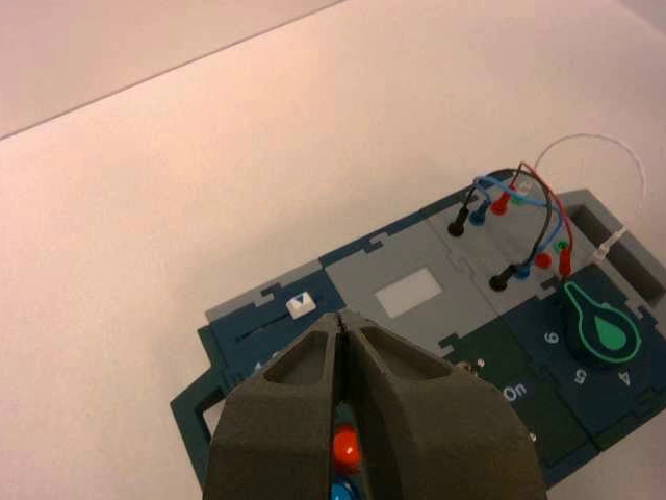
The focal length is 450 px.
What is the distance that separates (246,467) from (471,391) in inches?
1.65

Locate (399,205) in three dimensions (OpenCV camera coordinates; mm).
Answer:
(71, -48, 497)

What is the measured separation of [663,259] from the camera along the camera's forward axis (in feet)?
1.571

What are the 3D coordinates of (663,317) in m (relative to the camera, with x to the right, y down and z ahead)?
(0.254, 0.052, 0.358)

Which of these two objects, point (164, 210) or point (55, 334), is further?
point (164, 210)

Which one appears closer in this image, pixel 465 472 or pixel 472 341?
pixel 465 472

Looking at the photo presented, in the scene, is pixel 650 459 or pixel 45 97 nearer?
pixel 650 459

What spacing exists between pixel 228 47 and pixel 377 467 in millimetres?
616

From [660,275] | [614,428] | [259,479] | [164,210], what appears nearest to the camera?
[259,479]

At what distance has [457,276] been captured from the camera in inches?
14.38

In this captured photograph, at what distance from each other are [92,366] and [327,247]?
250mm

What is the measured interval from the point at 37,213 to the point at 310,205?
29.7 cm

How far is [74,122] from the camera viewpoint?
533mm

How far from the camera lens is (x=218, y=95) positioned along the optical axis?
0.561 metres

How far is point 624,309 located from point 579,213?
0.095 meters

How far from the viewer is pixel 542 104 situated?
57.5 centimetres

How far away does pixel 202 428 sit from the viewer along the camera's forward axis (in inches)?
11.91

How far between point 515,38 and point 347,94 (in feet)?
0.851

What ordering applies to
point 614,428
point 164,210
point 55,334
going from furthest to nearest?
point 164,210 → point 55,334 → point 614,428

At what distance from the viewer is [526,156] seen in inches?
21.08

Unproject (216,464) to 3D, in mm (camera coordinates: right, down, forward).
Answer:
(-18, 33, 68)

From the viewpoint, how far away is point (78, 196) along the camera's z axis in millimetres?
484

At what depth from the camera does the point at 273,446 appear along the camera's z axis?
0.070 meters
